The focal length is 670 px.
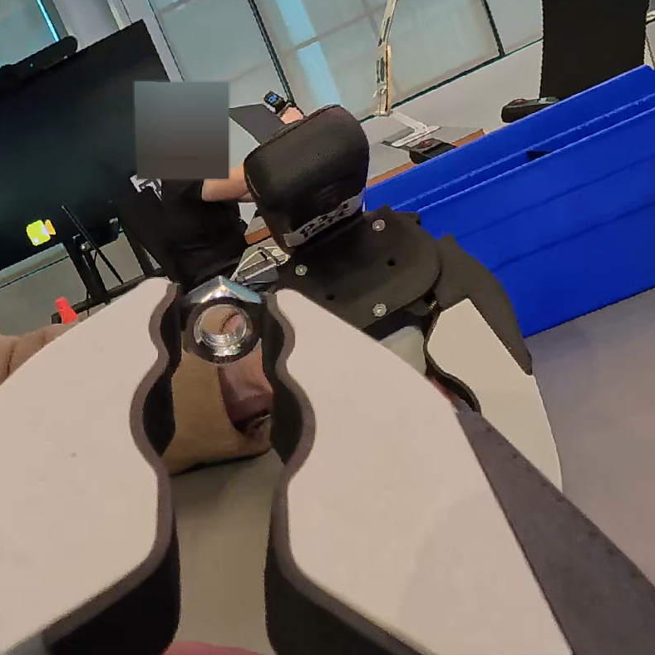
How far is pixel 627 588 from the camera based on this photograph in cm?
7.7

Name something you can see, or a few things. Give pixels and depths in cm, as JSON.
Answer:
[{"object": "nut", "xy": [219, 331], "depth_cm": 13.6}]

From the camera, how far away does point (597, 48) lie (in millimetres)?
1329

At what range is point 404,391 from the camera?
10.2cm

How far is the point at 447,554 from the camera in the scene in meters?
0.077

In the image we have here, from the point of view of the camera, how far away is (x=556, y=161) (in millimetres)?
397

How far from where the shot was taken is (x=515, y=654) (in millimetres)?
68

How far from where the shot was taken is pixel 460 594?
7.3 cm

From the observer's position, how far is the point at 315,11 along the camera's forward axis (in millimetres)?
5037
